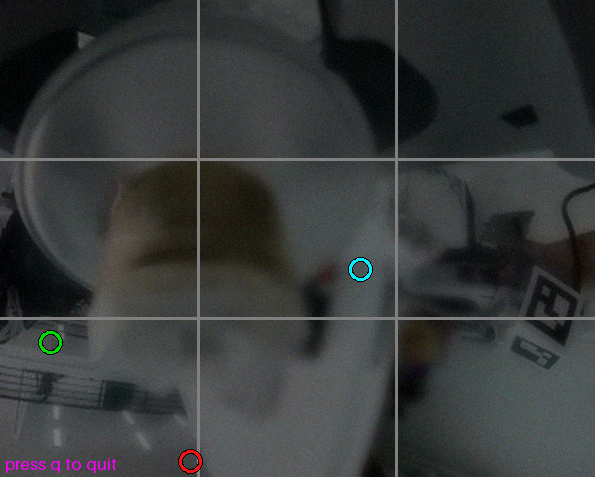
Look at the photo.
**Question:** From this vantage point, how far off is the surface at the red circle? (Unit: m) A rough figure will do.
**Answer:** 5.5 m

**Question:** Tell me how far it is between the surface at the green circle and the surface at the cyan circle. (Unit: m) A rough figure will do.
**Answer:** 6.9 m

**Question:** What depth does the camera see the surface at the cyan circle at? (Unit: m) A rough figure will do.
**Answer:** 1.7 m

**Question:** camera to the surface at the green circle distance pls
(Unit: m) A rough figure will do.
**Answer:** 4.3 m

